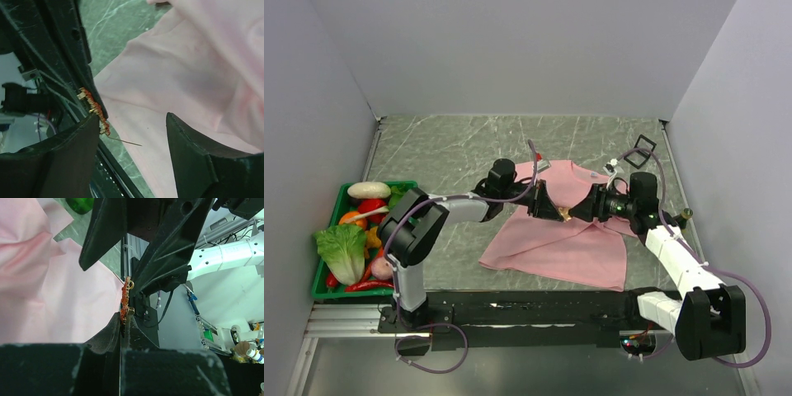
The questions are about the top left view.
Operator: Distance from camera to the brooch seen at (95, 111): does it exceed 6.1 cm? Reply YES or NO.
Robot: YES
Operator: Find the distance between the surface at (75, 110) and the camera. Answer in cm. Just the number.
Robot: 49.8
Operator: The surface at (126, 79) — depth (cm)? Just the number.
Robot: 36.3
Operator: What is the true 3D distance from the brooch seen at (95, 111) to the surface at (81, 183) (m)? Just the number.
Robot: 0.061
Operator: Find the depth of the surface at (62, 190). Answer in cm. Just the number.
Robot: 8.0
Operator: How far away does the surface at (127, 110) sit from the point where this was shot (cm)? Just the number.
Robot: 35.9
